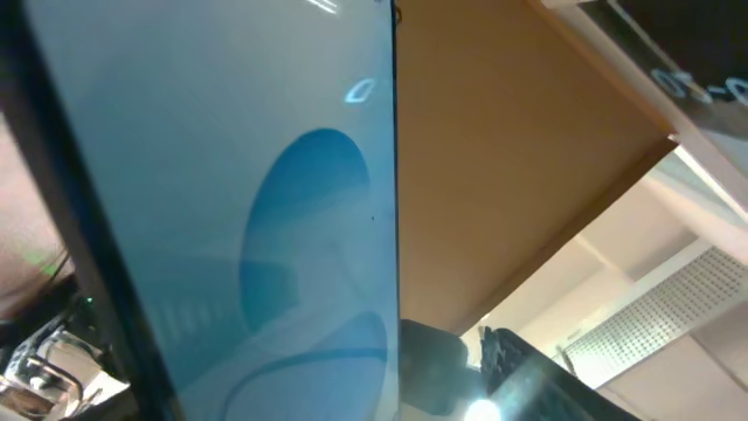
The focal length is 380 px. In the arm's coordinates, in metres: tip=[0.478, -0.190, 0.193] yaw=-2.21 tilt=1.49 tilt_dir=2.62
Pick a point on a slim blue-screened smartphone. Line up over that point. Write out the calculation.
Slim blue-screened smartphone: pixel (201, 110)
Spot straight below the gripper: (286, 293)
Offset right in the picture ≈ 0.031 m, ignoring height (the point only appears left of the landing spot because of the viewpoint)
Offset up in the picture ≈ 0.017 m
Picture right, in the arm's axes = (cos(yaw), sin(yaw)) = (cos(-2.21), sin(-2.21)) = (-0.597, -0.803)
Picture up, in the arm's axes = (-sin(yaw), cos(yaw)) = (0.803, -0.597)
Move = offset right · picture right + offset up · picture up = 0.031 · (-0.597, -0.803) + 0.017 · (0.803, -0.597) = (-0.005, -0.035) m
Goal = tip + move = (0.478, -0.190) + (-0.005, -0.035) = (0.473, -0.225) m
Distance to move = √((-0.005)² + (-0.035)²) = 0.035 m
Lined up already (within 0.02 m)? 0.035 ≥ 0.02, so no
